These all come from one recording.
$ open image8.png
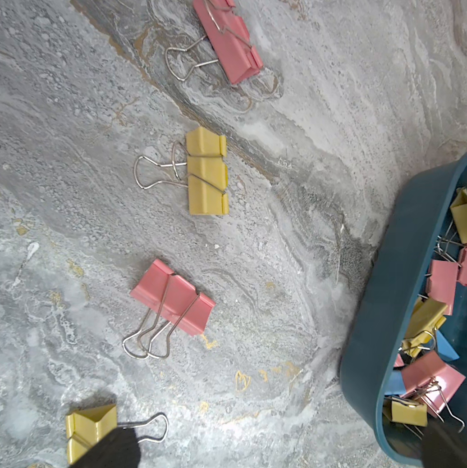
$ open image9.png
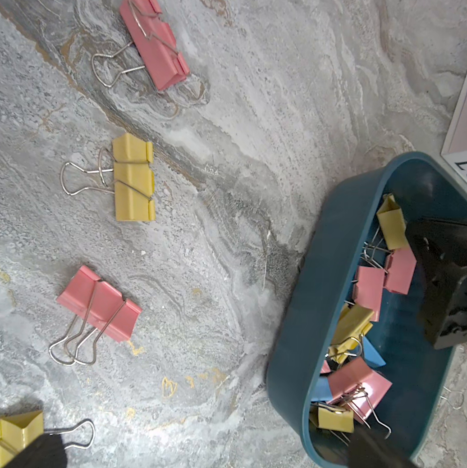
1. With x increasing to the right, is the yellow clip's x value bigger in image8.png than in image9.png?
yes
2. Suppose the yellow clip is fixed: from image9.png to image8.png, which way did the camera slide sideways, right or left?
left
